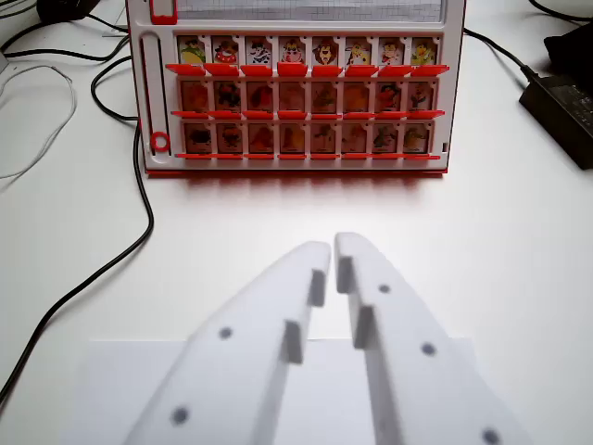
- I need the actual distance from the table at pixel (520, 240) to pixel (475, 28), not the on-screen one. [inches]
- Straight line: 14.5 in.
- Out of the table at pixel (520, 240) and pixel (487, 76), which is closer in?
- Should be the table at pixel (520, 240).
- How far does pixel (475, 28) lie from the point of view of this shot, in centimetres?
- About 48.7 cm.
